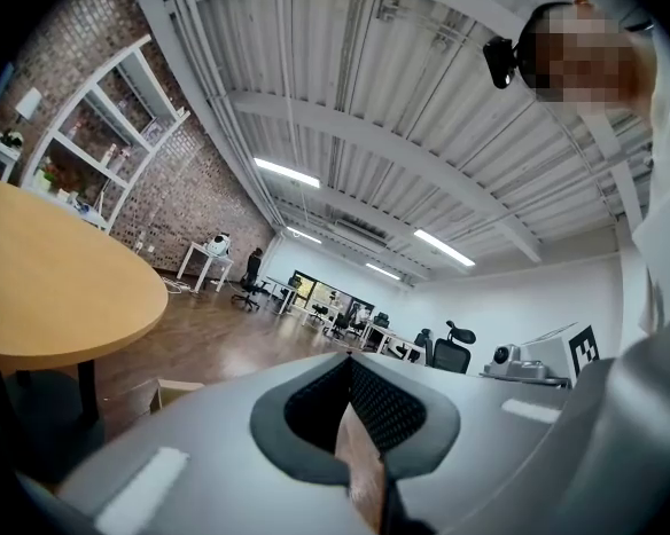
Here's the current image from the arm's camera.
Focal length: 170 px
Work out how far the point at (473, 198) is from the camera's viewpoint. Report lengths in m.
approximately 1.68 meters
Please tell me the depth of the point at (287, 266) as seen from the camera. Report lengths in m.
approximately 5.54 meters
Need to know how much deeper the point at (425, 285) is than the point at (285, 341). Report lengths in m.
approximately 2.38 meters
